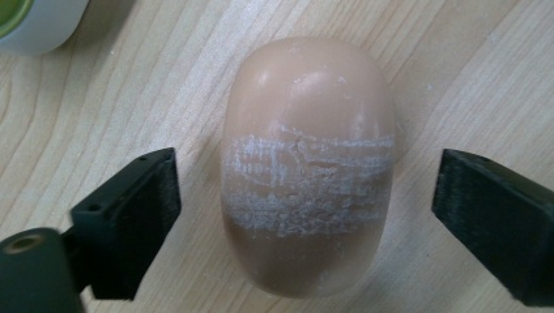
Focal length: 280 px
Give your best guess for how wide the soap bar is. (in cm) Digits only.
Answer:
4.9
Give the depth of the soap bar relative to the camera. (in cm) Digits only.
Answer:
7.5
